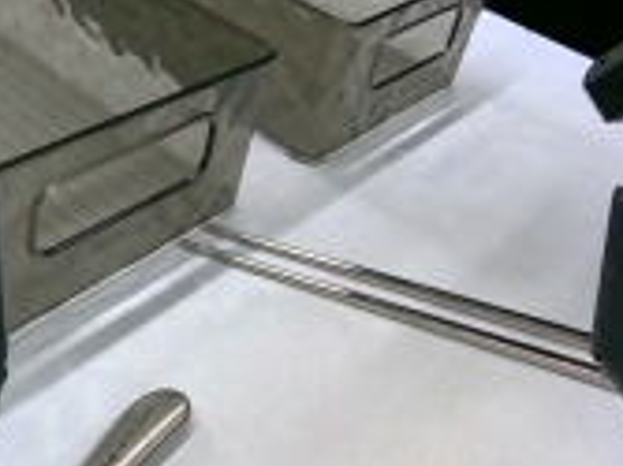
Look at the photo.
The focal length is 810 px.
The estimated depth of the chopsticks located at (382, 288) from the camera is 337 millimeters.
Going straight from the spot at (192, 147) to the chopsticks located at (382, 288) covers 99 millimeters.
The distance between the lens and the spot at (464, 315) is 337 millimeters.
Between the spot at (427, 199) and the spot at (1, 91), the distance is 210 millimeters.
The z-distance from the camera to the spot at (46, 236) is 298 millimeters.
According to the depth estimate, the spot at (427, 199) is 394 millimeters from the camera.
